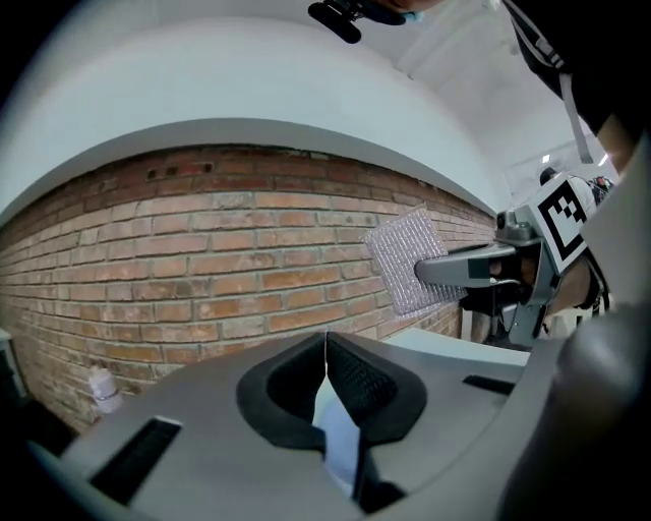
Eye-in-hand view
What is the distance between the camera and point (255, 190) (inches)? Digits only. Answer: 16
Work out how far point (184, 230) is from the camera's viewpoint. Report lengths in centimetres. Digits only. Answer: 32
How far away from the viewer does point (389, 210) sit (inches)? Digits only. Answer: 24
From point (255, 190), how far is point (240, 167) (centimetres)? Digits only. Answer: 10
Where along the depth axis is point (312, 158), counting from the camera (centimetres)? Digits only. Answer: 49
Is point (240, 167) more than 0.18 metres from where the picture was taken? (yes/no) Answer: Yes.
